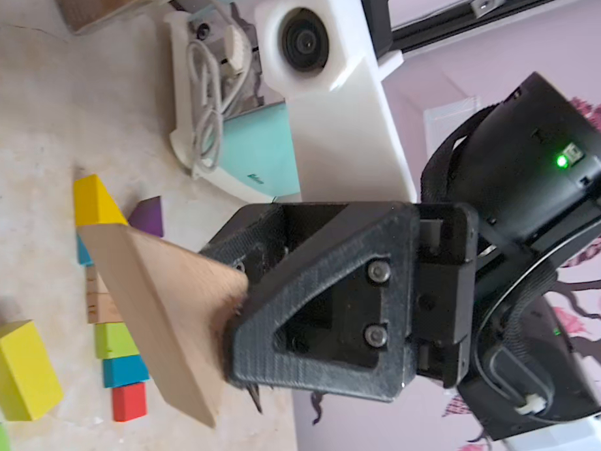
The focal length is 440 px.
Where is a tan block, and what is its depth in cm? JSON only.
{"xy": [155, 314], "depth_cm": 10.6}
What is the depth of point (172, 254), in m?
0.106
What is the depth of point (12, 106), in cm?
34.9
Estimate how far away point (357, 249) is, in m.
0.139
